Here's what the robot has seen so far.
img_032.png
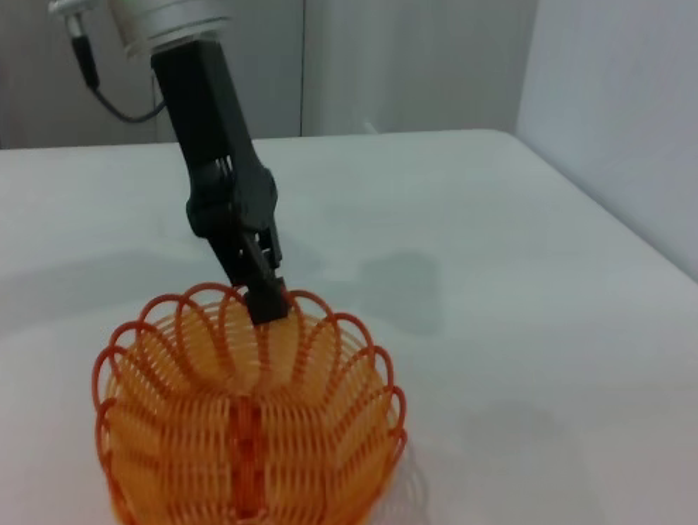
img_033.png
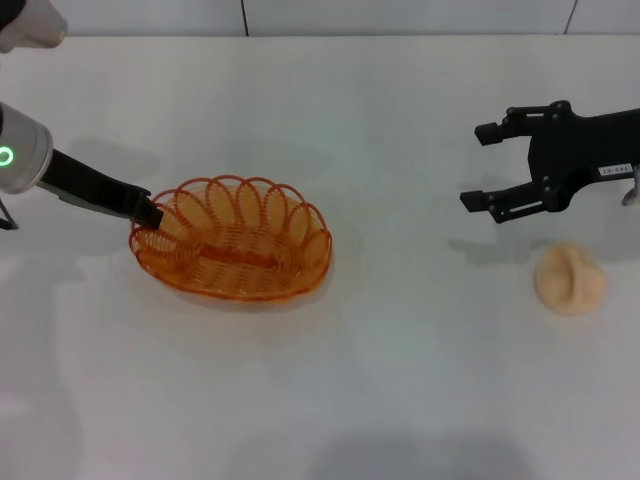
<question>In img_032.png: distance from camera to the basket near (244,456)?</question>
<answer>roughly 40.7cm</answer>
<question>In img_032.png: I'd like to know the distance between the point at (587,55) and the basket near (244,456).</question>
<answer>roughly 50.3cm</answer>
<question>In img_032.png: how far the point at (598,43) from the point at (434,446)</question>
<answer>roughly 43.1cm</answer>
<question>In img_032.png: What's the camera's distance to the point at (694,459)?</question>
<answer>roughly 45.8cm</answer>
